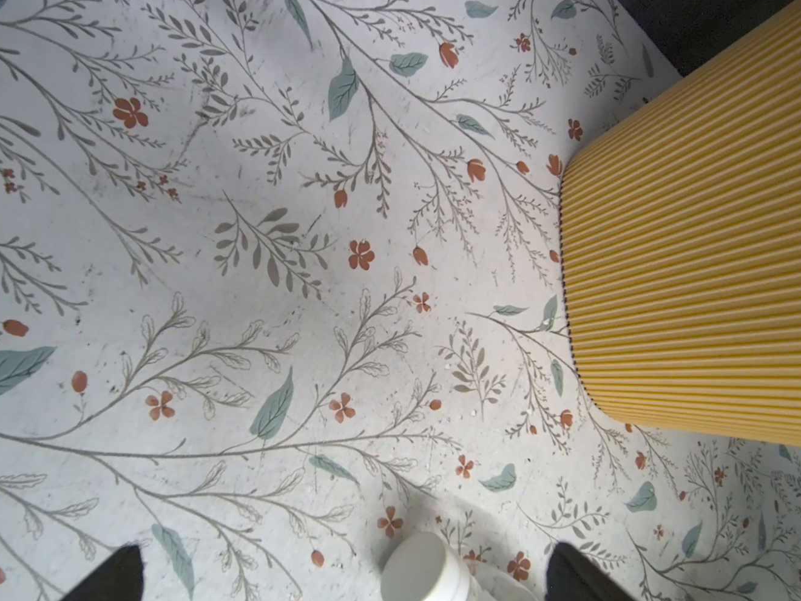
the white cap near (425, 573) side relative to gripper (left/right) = right
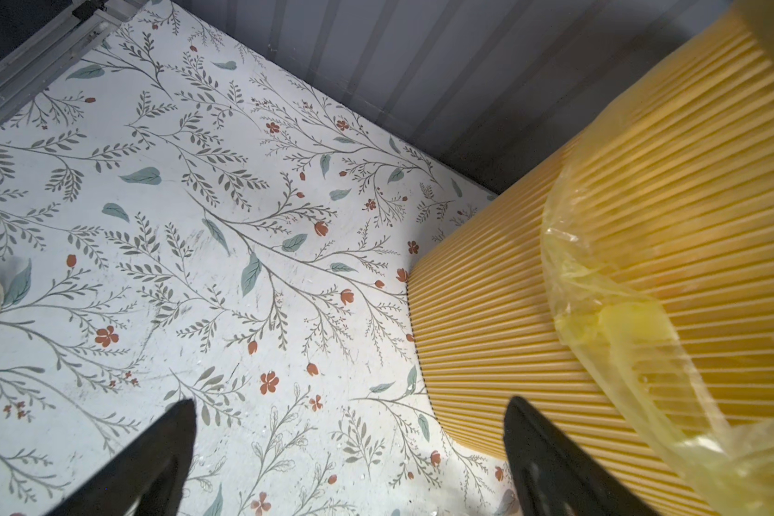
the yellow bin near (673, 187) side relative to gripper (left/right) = right
